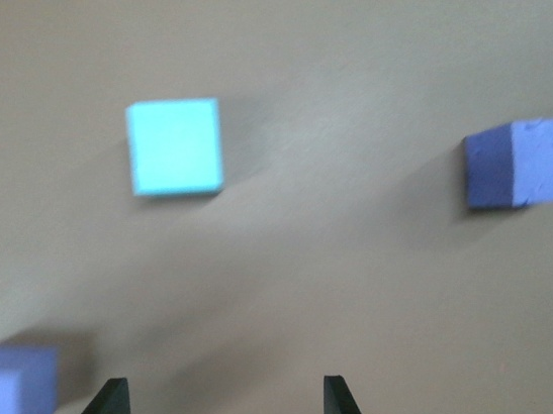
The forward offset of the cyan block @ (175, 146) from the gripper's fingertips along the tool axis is 5.0 inches.
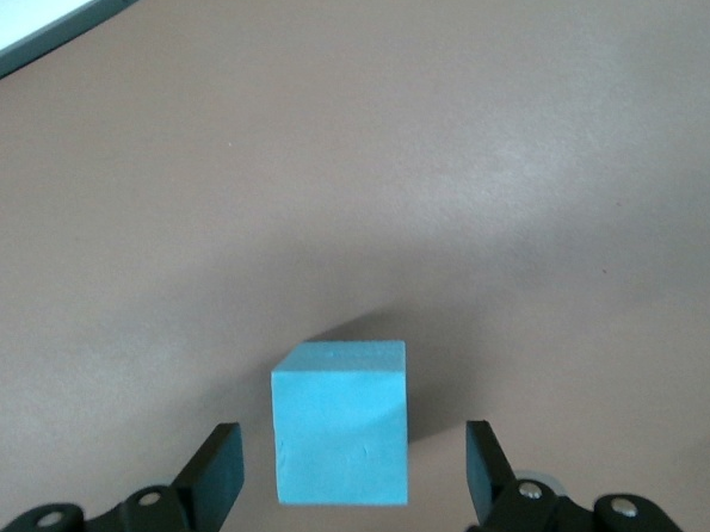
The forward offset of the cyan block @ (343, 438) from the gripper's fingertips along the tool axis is 1.6 inches.
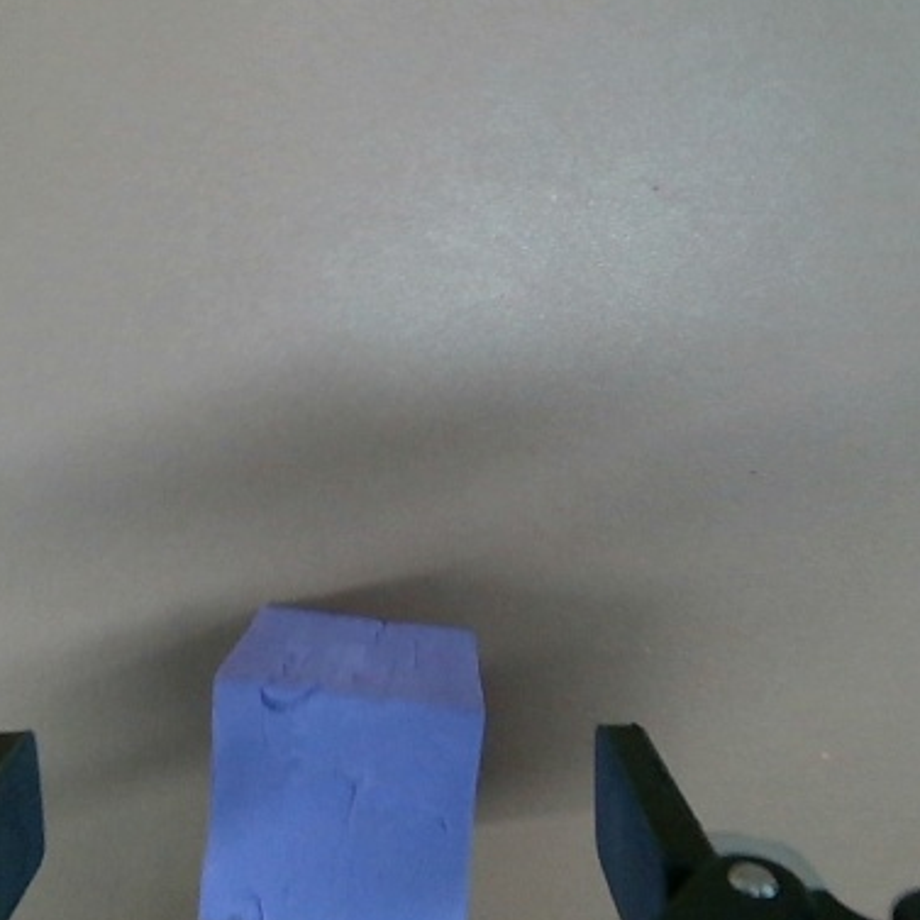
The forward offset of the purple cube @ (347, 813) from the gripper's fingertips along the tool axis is 2.1 inches.
